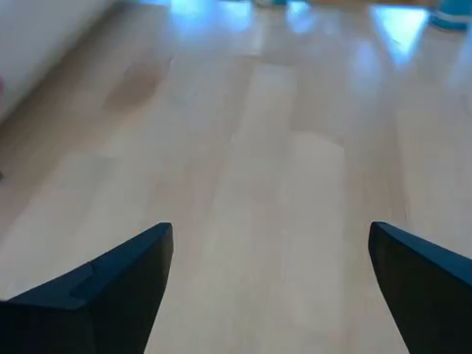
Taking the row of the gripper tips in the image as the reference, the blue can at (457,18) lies above it.
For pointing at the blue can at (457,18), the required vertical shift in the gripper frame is up.
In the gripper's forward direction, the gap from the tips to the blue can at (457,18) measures 31.4 cm.
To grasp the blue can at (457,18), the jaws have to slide right.
